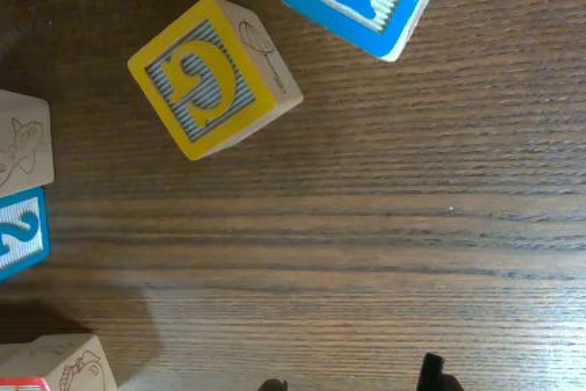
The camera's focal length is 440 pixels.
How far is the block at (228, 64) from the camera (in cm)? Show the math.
True span ≈ 3.7 cm
Endpoints: (156, 112), (269, 39)
Apparent span = sqrt((269 - 156)^2 + (112 - 39)^2) = 135 px
Depth = focal length * true span / apparent span = 440 * 3.7 / 135 = 12.1 cm
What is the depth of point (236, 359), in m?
0.181
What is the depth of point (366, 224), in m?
0.149
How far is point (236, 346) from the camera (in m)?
0.179
